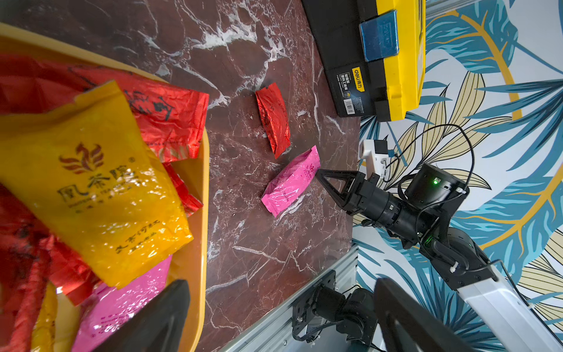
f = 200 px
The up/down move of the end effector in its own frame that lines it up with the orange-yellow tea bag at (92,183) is 41mm up.
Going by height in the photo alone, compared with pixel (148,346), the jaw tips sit higher.
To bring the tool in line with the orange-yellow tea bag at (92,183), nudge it left.
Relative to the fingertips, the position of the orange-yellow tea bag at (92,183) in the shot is higher.
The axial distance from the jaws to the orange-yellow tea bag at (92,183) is 23mm.
